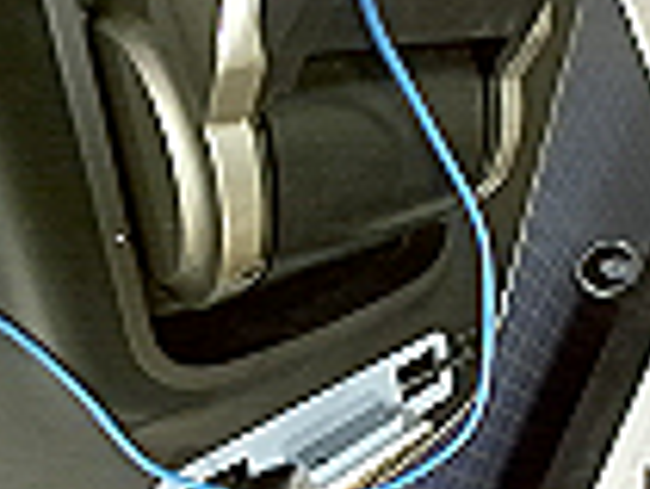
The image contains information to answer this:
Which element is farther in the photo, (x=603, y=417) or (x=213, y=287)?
(x=603, y=417)

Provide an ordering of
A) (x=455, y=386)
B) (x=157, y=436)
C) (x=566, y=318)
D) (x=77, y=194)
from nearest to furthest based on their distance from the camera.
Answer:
(x=77, y=194) < (x=157, y=436) < (x=455, y=386) < (x=566, y=318)

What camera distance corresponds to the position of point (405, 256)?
1.182ft

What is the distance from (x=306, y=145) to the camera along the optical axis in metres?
0.200

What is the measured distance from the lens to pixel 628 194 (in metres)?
1.333

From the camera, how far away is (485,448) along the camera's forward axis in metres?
1.143

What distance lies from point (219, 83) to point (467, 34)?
10.3 cm

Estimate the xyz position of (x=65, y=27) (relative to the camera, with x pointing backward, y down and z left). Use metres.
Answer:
(-0.199, -0.073, 0.088)

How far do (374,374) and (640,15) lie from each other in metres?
1.157

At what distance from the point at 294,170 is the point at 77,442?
0.533 ft

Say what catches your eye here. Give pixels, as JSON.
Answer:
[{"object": "blue cable", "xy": [467, 201]}]

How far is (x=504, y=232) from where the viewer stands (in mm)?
424

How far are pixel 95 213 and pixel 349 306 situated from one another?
5.91 inches

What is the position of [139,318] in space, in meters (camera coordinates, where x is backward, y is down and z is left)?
(-0.235, 0.031, 0.077)

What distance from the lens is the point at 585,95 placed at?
1.120 meters

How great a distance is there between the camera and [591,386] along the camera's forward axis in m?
1.047

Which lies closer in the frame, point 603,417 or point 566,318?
point 603,417

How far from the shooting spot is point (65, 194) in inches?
8.76
